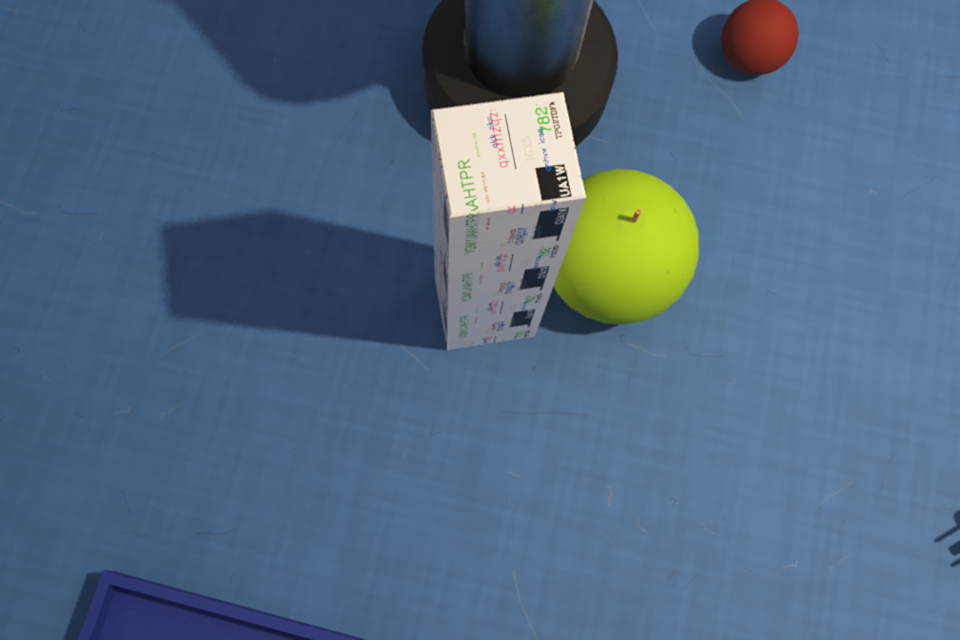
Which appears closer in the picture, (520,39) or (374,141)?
(520,39)

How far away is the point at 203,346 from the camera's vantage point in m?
0.463

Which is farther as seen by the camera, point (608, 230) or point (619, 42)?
point (619, 42)

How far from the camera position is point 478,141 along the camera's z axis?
0.306 metres

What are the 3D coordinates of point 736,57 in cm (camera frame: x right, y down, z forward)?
(13.5, -13.8, 49.4)

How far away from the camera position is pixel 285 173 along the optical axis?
1.608 ft

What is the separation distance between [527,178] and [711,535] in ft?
0.749

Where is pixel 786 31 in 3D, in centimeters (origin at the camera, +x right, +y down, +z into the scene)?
(15.8, -14.9, 48.3)

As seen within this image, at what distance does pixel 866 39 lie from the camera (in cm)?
52.6

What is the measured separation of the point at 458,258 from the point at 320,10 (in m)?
0.247

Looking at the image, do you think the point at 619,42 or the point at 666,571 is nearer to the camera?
the point at 666,571

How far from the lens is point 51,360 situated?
1.504ft

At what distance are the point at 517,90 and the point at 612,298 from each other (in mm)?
117

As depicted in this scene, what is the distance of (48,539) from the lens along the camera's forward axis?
43.5 cm

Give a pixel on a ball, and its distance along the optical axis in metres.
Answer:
(759,36), 0.482 metres

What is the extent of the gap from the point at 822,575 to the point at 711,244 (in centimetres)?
17.2

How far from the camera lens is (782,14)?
1.584 feet

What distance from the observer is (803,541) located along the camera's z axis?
17.66 inches
